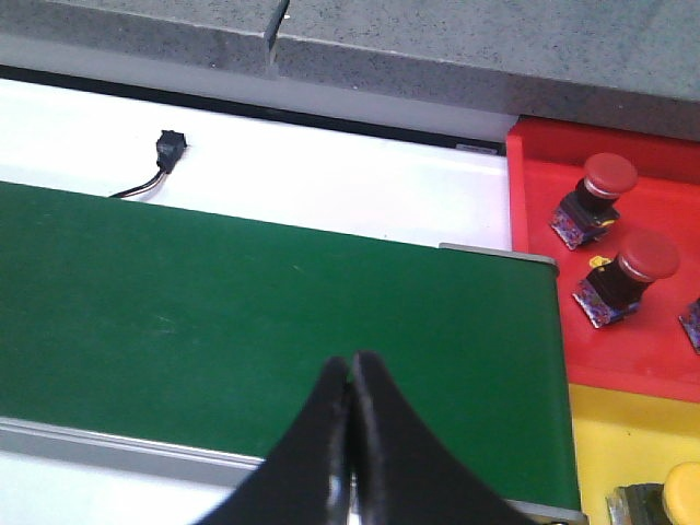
Turn this photo upside down. Is the yellow button at (681, 487) then to the right or left of the gripper?
(1) right
(2) left
2
Moving sideways, through which edge could the yellow tray at (632, 436) leave the frame after the shorter trip: right or left?
(1) right
(2) left
1
Suppose the image is mirrored across its horizontal midline. Is the red cap at (650, 257) then left or right of centre?
(1) right
(2) left
1
In standard image coordinates, where y grows downward, which of the red cap at (650, 257) or the yellow button at (681, 487) has the larger y value?
(1) the red cap
(2) the yellow button
2
